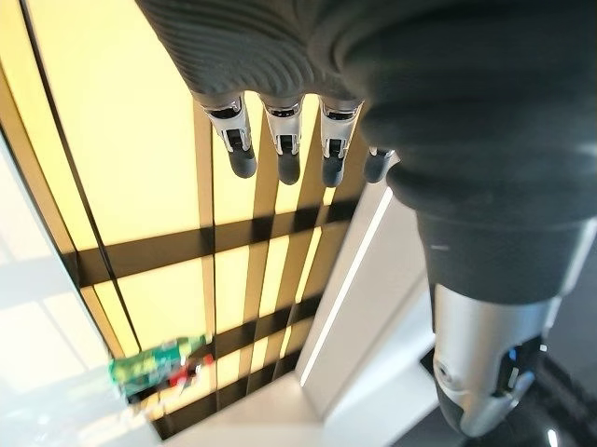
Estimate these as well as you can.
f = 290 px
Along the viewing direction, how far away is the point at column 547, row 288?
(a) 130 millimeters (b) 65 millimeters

b

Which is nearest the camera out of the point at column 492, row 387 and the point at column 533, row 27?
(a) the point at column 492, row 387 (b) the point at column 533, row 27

b

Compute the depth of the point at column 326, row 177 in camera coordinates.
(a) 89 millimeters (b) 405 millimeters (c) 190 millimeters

c

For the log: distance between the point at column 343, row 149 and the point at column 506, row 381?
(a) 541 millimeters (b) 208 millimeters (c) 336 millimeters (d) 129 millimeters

d

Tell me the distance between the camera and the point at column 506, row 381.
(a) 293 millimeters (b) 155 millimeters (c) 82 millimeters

c

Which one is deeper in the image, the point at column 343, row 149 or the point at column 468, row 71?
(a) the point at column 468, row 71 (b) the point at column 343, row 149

b

